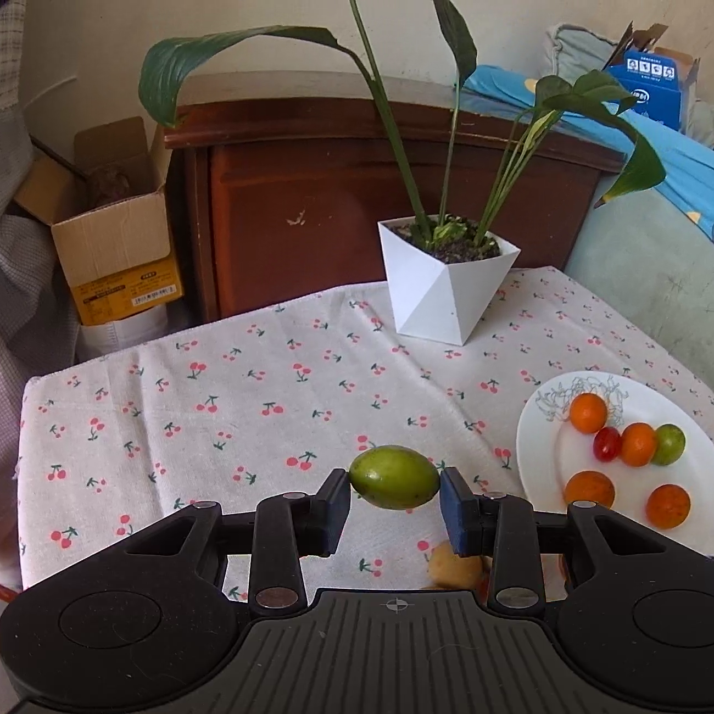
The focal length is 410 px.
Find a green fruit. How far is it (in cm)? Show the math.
Position in the image: (392, 477)
Endpoints: (394, 445), (394, 509)
Apparent size = 509 - 445 = 64 px
Real size ~ 2.2 cm
Depth = focal length * real size / apparent size = 410 * 2.2 / 64 = 14.1 cm
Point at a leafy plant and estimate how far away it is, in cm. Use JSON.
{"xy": [176, 63], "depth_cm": 11.4}
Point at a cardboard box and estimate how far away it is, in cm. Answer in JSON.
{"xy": [117, 258], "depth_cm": 32.4}
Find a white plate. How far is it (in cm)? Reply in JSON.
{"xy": [551, 450], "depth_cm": 26.0}
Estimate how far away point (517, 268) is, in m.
0.46
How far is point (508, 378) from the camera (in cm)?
32.2
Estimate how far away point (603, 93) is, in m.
0.23
